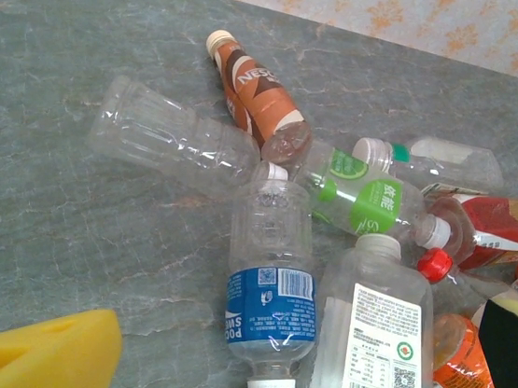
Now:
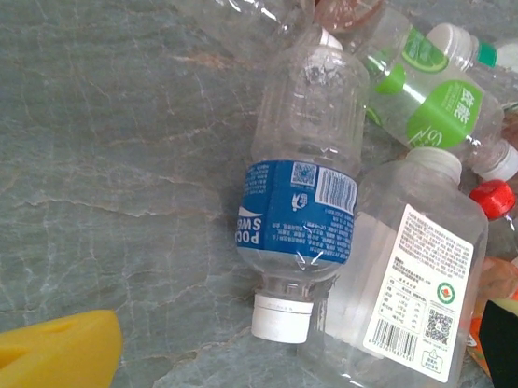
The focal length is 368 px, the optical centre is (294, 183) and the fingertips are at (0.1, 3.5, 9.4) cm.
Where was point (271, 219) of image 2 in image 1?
[248, 315]
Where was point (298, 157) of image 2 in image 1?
[261, 264]
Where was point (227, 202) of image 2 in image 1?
[216, 310]
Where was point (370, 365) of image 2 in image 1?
out of view
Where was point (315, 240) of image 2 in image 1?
[283, 325]
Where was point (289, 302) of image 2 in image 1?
[274, 381]
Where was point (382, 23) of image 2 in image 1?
[311, 152]
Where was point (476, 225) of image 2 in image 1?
[420, 289]
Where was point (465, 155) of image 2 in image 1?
[402, 234]
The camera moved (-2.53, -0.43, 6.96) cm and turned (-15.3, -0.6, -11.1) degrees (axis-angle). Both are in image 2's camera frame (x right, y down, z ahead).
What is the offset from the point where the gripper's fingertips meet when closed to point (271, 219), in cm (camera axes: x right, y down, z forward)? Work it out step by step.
In image 1: (248, 315)
Lens distortion: small
With the camera's turn undone = (248, 315) rotated by (15.3, 0.6, 11.1) degrees = (240, 202)
Disparity in x = 240 − 271 = -31 px
Pixels from centre = 240 − 294 = -54 px
Depth = (focal length × move right − pixels from centre × move ahead) / disparity = (368 × (-2.53) − (-54) × 6.96) / (-31) = (-931.04 − (-375.84)) / (-31) = -555.2 / (-31) = 17.9 cm
Right of the camera = (x − centre x) × depth / focal length = (271 − 294) × 17.9 / 368 = -1.1 cm
Down from the camera = (y − centre y) × depth / focal length = (219 − 183) × 17.9 / 368 = 1.8 cm
Offset = (right, down, depth) − fingertips = (-1.1, 1.8, 17.9) − (0.1, 3.5, 9.4) = (-1.2, -1.7, 8.5) cm
Between the fingers? no
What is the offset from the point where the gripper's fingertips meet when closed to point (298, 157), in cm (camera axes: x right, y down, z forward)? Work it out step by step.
In image 1: (261, 264)
Lens distortion: small
With the camera's turn undone = (261, 264) rotated by (15.3, 0.6, 11.1) degrees = (260, 158)
Disparity in x = 260 − 298 = -38 px
Pixels from centre = 260 − 294 = -34 px
Depth = (focal length × move right − pixels from centre × move ahead) / disparity = (368 × (-2.53) − (-34) × 6.96) / (-38) = (-931.04 − (-236.64)) / (-38) = -694.4 / (-38) = 18.3 cm
Right of the camera = (x − centre x) × depth / focal length = (298 − 294) × 18.3 / 368 = 0.2 cm
Down from the camera = (y − centre y) × depth / focal length = (157 − 183) × 18.3 / 368 = -1.3 cm
Offset = (right, down, depth) − fingertips = (0.2, -1.3, 18.3) − (0.1, 3.5, 9.4) = (0.1, -4.8, 8.9) cm
Between the fingers? no
